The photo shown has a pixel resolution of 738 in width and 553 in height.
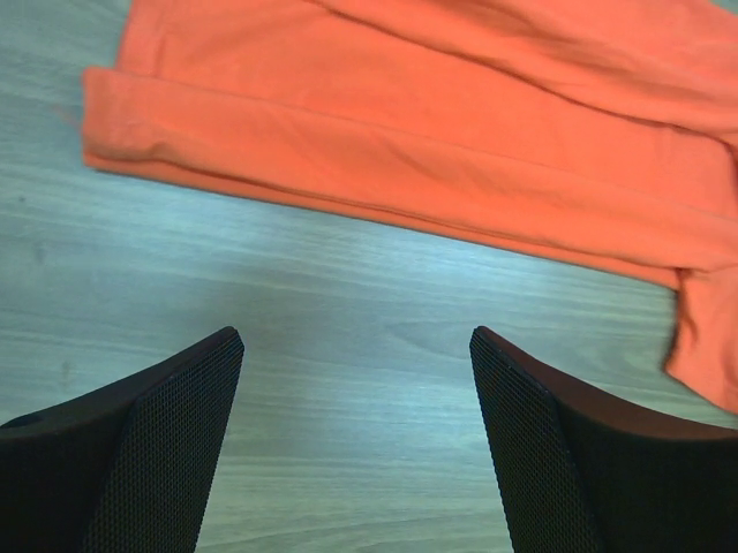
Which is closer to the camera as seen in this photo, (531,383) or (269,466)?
(531,383)

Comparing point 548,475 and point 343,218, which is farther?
point 343,218

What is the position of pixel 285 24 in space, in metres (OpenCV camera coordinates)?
(-0.047, -0.140, 0.242)

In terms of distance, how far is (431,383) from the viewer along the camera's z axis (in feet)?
0.93

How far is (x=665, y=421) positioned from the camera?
0.07m

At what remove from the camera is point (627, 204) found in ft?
1.00

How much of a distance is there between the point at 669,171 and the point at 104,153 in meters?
0.35

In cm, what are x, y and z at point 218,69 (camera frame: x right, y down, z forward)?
(-8.0, -11.1, 23.4)

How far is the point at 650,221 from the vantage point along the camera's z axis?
0.31 meters

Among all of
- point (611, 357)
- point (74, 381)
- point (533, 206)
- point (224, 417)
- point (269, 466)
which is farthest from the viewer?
point (611, 357)

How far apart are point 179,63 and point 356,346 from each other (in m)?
0.18

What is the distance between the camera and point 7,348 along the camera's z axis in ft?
0.71

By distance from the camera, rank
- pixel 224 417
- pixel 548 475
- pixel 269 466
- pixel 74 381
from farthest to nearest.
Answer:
pixel 269 466 → pixel 74 381 → pixel 224 417 → pixel 548 475

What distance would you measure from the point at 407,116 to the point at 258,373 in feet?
0.56

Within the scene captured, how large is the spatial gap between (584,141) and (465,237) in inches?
4.16

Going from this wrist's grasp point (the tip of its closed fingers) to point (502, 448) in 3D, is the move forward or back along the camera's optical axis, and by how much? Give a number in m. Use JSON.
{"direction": "back", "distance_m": 0.032}

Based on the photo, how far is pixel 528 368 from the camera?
0.10 metres

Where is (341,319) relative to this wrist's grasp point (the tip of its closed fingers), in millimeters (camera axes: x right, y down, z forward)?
(-12, 5, 114)

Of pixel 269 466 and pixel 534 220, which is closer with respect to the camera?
pixel 269 466

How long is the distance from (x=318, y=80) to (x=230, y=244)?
0.10 m

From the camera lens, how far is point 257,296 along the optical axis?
24.9 centimetres

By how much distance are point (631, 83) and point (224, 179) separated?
0.28 metres

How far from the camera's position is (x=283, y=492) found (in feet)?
0.85

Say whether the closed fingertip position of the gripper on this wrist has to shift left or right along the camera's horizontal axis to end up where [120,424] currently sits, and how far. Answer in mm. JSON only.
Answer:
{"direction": "left", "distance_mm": 39}

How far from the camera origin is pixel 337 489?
0.882 feet

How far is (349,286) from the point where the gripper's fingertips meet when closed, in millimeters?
115

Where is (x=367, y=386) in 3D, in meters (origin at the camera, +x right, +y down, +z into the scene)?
(-0.003, 0.062, 0.270)
